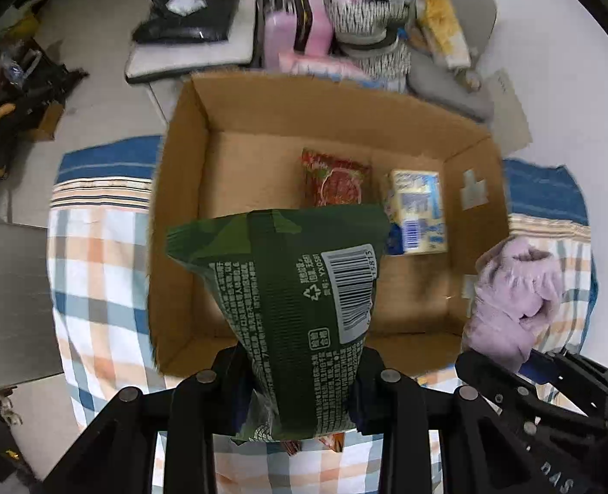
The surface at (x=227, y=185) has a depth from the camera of 10.9 inches.
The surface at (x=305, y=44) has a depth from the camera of 27.2 inches.
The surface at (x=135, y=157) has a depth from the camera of 10.4 inches.
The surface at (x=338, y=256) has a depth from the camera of 3.1 inches.
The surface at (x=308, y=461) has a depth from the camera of 10.4 inches.
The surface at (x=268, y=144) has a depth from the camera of 11.4 inches.
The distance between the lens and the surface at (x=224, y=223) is 3.3 inches.
